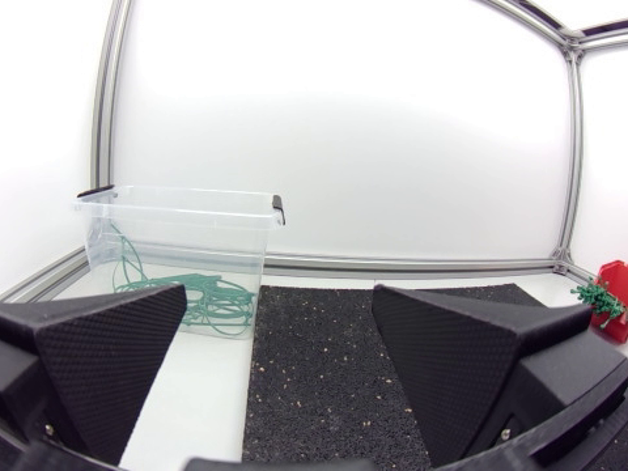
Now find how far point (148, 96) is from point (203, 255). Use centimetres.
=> 43.4 centimetres
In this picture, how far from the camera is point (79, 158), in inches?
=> 17.5 inches
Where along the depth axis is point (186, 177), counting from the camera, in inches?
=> 22.6 inches
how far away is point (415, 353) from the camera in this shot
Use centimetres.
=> 7.1 centimetres
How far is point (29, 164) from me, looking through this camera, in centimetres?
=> 29.9 centimetres
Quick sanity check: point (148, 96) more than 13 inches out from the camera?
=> Yes
